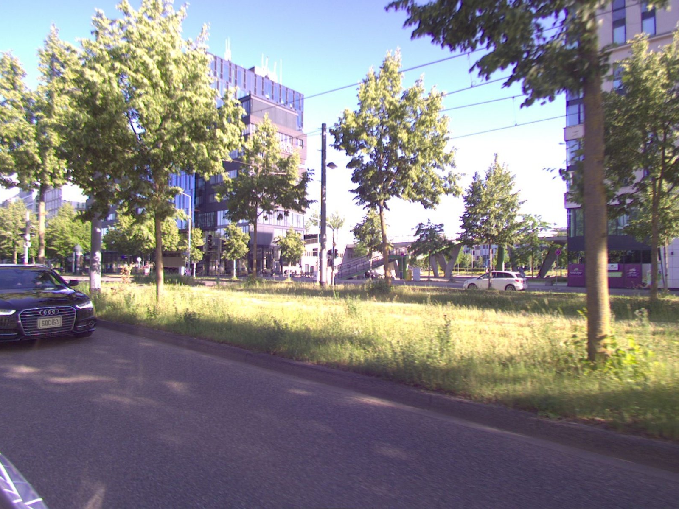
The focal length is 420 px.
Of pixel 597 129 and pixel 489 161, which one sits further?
pixel 489 161

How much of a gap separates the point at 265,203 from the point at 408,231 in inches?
1174

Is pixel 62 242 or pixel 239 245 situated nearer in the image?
pixel 239 245

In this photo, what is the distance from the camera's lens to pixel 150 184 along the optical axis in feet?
34.7

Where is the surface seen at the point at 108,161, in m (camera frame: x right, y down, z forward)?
(-5.26, -2.05, 9.56)

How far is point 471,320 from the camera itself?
9.91 meters

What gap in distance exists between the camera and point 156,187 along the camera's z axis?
10.7 m

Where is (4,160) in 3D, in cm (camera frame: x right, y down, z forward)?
(-1187, -324, 1490)

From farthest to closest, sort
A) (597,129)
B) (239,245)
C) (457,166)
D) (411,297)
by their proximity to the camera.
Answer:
1. (239,245)
2. (457,166)
3. (411,297)
4. (597,129)

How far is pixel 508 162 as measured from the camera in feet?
92.1

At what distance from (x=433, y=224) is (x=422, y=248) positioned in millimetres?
3447

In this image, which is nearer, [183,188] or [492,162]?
[183,188]

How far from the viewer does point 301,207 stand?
24.7 meters

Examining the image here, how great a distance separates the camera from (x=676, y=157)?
1295 cm

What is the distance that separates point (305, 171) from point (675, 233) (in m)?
20.4

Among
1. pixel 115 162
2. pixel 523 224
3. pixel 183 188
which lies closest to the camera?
pixel 115 162

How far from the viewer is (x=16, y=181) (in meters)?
15.3

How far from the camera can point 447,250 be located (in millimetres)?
49306

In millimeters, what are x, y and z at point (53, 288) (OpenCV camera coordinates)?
(-6046, 688, 8885)

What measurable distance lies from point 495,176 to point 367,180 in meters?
9.73

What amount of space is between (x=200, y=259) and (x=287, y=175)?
32133mm

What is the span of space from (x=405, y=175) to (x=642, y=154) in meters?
10.1

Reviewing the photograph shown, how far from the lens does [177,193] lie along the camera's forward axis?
11374 mm
